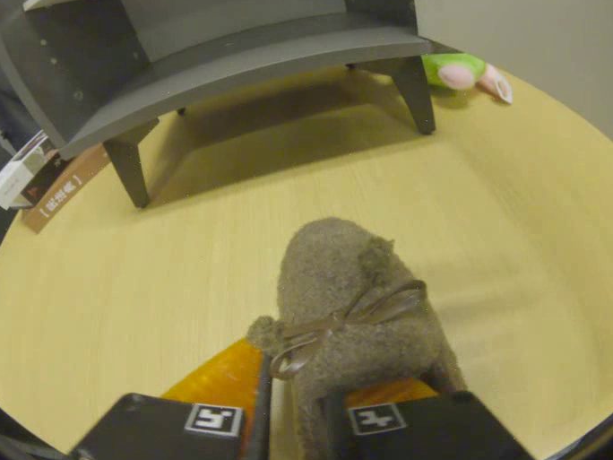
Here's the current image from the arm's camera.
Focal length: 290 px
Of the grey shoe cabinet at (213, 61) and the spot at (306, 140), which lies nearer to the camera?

grey shoe cabinet at (213, 61)

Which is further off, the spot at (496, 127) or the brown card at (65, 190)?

brown card at (65, 190)

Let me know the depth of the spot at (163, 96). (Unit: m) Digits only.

0.20

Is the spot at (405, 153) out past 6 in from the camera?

yes

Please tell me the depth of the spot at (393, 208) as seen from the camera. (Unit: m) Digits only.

0.24

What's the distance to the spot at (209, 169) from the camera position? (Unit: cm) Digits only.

34

